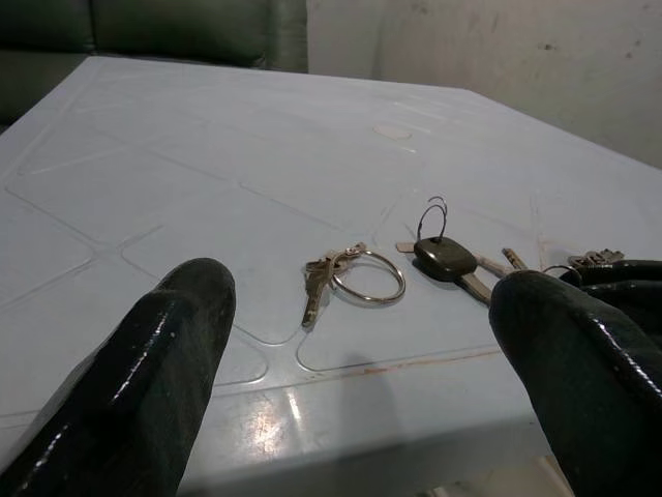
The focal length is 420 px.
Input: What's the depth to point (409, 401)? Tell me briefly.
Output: In camera coordinates, point (409, 401) has a depth of 154 millimeters.
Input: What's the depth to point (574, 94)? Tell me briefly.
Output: In camera coordinates, point (574, 94) has a depth of 938 millimeters.
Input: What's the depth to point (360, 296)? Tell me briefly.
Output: In camera coordinates, point (360, 296) has a depth of 203 millimeters.
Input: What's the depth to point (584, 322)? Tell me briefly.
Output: In camera coordinates, point (584, 322) has a depth of 72 millimeters.
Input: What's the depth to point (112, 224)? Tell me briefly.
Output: In camera coordinates, point (112, 224) has a depth of 233 millimeters.
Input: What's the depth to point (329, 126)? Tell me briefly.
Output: In camera coordinates, point (329, 126) has a depth of 491 millimeters.
